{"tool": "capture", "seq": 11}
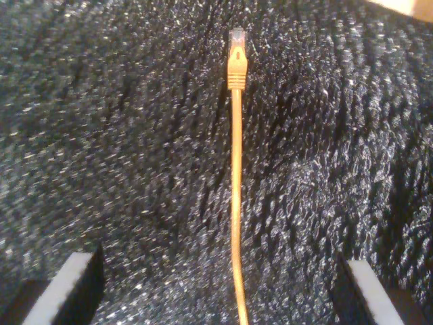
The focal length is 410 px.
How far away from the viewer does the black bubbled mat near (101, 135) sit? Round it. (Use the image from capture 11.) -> About 27 centimetres
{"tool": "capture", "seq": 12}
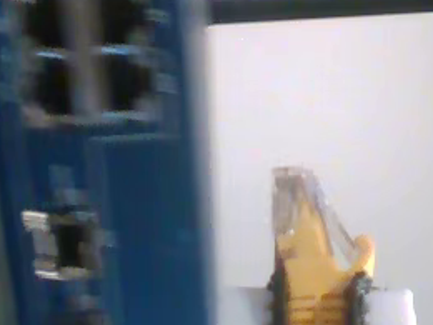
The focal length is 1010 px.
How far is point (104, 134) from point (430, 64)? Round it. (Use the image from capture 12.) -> About 357 centimetres
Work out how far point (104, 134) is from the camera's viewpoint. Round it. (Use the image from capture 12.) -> About 22 centimetres
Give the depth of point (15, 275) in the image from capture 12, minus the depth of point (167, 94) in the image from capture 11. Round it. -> -4 centimetres
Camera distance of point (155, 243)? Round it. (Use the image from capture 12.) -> About 23 centimetres
